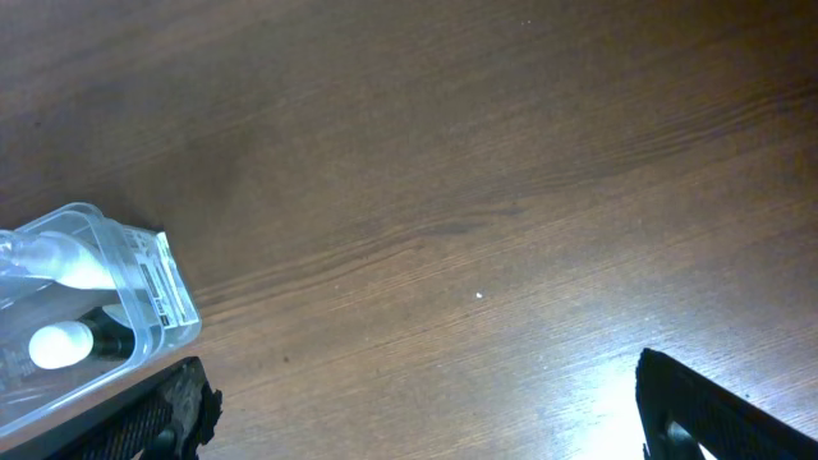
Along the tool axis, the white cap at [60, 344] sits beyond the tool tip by 15 centimeters.
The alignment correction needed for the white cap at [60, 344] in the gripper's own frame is 24 centimeters to the left and 12 centimeters down.
